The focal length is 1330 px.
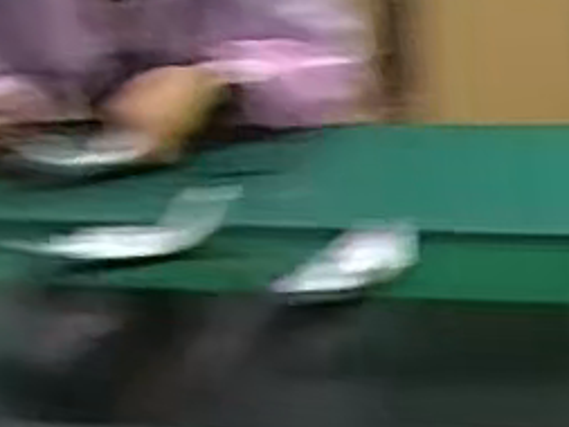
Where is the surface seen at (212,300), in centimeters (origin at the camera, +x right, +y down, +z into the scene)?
(-7.6, 9.2, 141.8)

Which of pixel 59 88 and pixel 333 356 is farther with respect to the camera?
pixel 59 88

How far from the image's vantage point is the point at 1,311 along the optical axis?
144.6cm

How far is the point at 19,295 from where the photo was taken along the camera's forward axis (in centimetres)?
139.5

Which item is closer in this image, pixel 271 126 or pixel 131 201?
pixel 131 201

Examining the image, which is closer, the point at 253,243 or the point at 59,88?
the point at 253,243

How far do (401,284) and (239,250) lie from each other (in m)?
0.284

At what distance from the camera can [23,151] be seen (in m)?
1.386

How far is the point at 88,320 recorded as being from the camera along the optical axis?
1450 millimetres

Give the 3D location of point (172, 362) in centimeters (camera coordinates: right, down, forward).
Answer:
(-12.7, 16.9, 151.5)

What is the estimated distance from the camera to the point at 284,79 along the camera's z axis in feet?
5.403

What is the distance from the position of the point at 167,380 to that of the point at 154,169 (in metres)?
0.243

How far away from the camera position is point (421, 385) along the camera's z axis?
1.581 meters

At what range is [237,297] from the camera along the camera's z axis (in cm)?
141.9

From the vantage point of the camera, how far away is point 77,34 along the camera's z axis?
1621mm

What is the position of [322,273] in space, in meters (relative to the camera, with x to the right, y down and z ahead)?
(0.033, 0.052, 1.154)

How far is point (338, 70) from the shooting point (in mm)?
1691

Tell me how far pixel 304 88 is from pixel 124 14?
234 mm

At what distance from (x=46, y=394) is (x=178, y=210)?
393mm

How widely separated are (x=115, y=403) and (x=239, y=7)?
1.757 ft

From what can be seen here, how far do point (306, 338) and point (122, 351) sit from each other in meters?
0.203

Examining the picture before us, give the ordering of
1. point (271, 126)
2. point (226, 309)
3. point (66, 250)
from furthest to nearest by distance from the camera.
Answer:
point (271, 126)
point (226, 309)
point (66, 250)

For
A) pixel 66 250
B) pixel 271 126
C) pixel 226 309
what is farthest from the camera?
pixel 271 126
